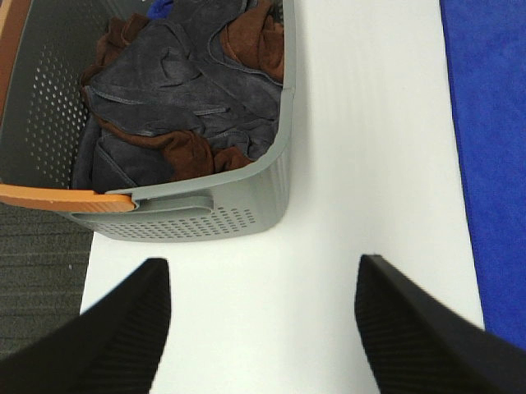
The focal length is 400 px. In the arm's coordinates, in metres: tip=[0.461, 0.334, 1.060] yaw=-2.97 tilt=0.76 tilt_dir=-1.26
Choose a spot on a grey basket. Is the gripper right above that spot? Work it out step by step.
Grey basket: pixel (242, 201)
Spot straight below the gripper: (292, 328)
Error right in the picture ≈ -0.037 m
Error up in the picture ≈ 0.097 m
Picture right, in the arm's axes = (cos(yaw), sin(yaw)) = (cos(-2.97), sin(-2.97)) = (-0.985, -0.171)
Picture up, in the arm's axes = (-sin(yaw), cos(yaw)) = (0.171, -0.985)
Move = error right × picture right + error up × picture up = -0.037 × (-0.985, -0.171) + 0.097 × (0.171, -0.985) = (0.053, -0.089) m
Target = tip + move = (0.461, 0.334) + (0.053, -0.089) = (0.514, 0.245) m
Distance to move = √(0.053² + (-0.089)²) = 0.104 m
Lined up (within 0.02 m)? 0.104 ≥ 0.02, so no
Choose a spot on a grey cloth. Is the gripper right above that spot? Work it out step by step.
Grey cloth: pixel (173, 81)
Spot straight below the gripper: (292, 328)
Error right in the picture ≈ -0.139 m
Error up in the picture ≈ 0.281 m
Picture right, in the arm's axes = (cos(yaw), sin(yaw)) = (cos(-2.97), sin(-2.97)) = (-0.985, -0.171)
Picture up, in the arm's axes = (-sin(yaw), cos(yaw)) = (0.171, -0.985)
Move = error right × picture right + error up × picture up = -0.139 × (-0.985, -0.171) + 0.281 × (0.171, -0.985) = (0.185, -0.253) m
Target = tip + move = (0.461, 0.334) + (0.185, -0.253) = (0.646, 0.081) m
Distance to move = √(0.185² + (-0.253)²) = 0.313 m
Lined up (within 0.02 m)? 0.313 ≥ 0.02, so no
